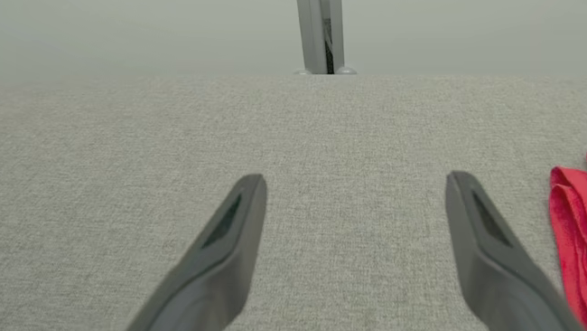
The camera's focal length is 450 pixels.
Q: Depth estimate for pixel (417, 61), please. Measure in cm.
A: 65.6 cm
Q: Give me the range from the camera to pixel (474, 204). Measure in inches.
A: 3.5 in
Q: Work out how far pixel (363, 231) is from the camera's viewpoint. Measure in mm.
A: 236 mm
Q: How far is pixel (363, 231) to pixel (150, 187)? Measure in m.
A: 0.132 m
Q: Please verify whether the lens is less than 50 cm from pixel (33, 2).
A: no
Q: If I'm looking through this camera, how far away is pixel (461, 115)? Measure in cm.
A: 32.1 cm
